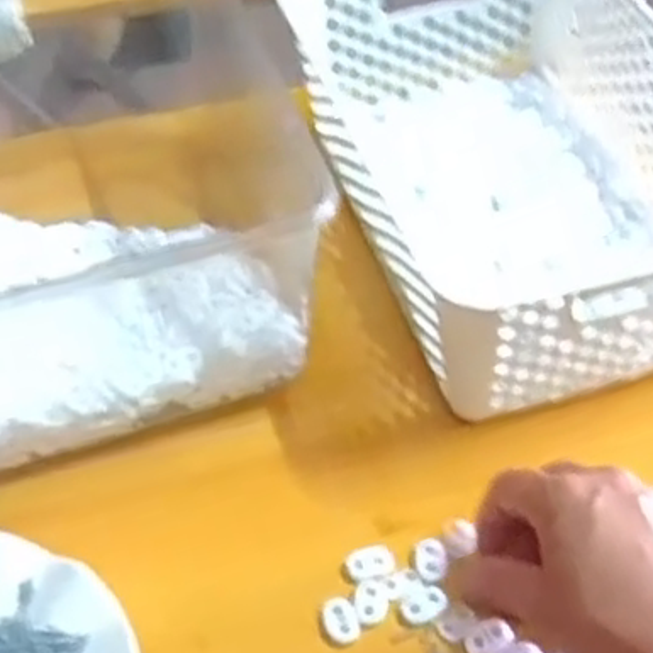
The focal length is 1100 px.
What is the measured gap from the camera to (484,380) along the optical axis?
21.82 inches

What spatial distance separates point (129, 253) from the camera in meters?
0.679

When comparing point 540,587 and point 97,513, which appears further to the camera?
point 97,513

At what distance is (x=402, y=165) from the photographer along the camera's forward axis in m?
0.697

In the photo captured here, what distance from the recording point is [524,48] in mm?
759

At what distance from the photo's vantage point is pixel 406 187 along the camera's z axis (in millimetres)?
679

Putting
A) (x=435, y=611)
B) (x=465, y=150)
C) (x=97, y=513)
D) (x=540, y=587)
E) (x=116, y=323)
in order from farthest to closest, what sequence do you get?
(x=465, y=150)
(x=116, y=323)
(x=97, y=513)
(x=435, y=611)
(x=540, y=587)

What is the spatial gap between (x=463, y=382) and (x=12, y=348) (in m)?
0.251

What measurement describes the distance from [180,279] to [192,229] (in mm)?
59

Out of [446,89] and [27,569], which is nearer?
[27,569]

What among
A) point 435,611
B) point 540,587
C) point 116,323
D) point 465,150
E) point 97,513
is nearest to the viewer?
point 540,587

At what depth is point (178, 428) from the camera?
0.606m

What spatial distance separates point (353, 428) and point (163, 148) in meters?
0.267

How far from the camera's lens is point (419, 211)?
0.663 m

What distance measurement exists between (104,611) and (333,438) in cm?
15.6

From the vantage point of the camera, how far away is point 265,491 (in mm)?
570

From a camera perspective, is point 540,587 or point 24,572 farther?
point 24,572

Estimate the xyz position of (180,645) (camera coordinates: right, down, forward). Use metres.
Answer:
(-0.068, 0.149, 0.516)

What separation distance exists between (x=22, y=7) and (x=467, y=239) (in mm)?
469

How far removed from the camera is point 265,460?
58.4 cm

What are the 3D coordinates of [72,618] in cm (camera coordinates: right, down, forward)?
(-11.5, 13.3, 50.7)

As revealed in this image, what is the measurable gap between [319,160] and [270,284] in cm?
11.8

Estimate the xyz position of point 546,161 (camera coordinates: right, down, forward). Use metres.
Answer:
(0.137, -0.102, 0.678)
